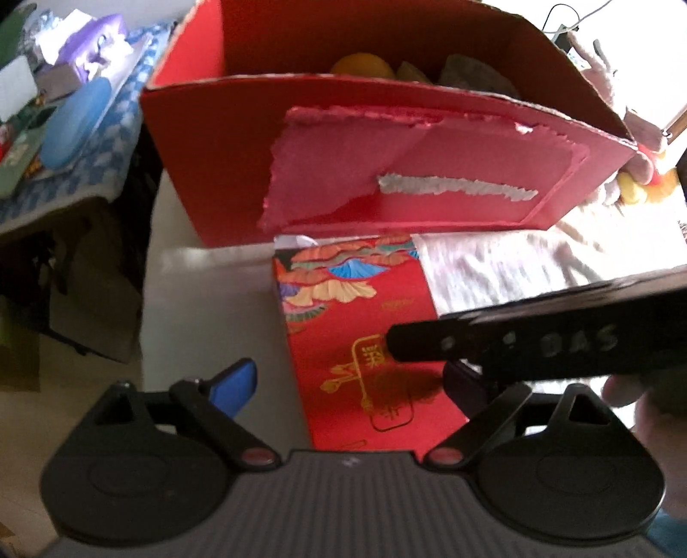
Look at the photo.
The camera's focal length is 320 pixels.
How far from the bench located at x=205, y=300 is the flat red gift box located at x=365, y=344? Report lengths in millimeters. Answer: 111 millimeters
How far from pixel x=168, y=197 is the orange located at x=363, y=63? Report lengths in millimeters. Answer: 194 millimeters
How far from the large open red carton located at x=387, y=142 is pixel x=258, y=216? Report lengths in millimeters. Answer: 85 millimeters
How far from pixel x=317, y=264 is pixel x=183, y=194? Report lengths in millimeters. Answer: 80 millimeters
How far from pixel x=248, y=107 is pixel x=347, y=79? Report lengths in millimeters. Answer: 39 millimeters
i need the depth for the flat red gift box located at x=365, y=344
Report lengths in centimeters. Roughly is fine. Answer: 15 centimeters
